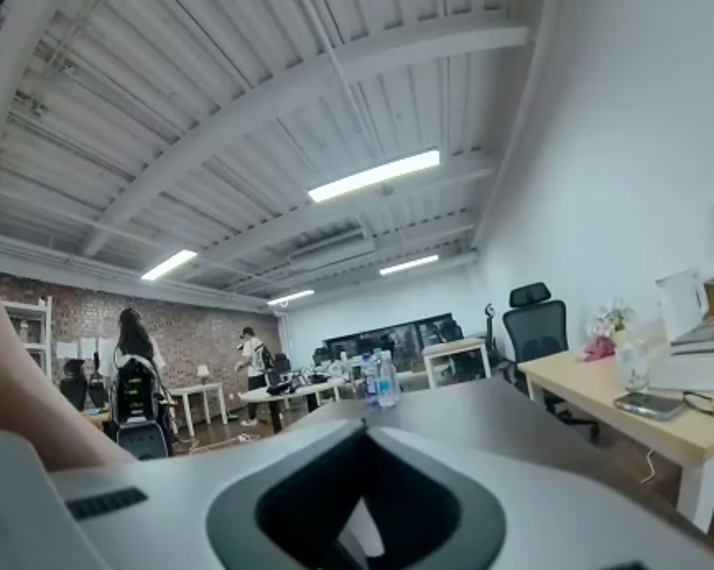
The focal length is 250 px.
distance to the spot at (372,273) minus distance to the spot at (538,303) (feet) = 10
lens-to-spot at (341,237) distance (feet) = 13
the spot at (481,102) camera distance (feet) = 7
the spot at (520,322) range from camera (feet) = 6
